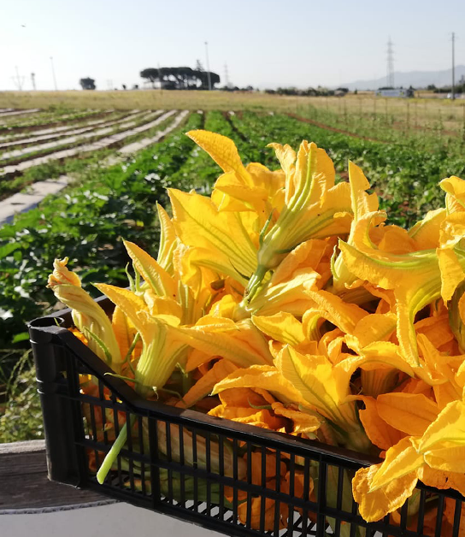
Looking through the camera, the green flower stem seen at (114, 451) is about 0.64m away.
